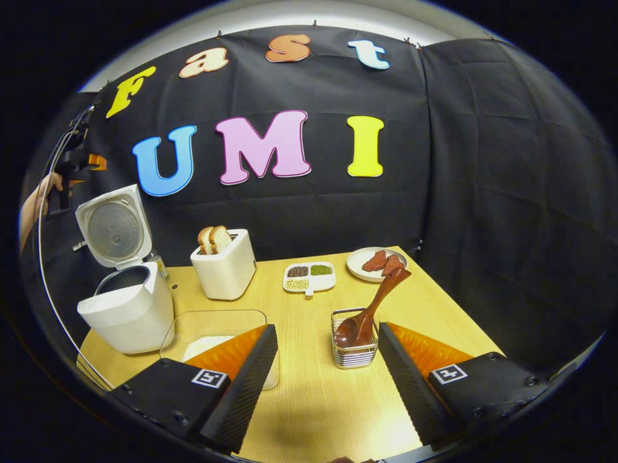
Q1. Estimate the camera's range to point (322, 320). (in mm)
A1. About 432 millimeters.

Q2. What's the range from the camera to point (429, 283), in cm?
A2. About 49.2 centimeters.

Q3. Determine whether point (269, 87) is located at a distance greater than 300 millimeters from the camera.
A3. Yes.

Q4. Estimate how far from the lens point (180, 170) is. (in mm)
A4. About 672 millimeters.

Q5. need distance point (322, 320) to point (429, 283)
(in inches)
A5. About 12.7 inches.

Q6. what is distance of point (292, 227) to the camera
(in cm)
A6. About 82.7 centimeters.

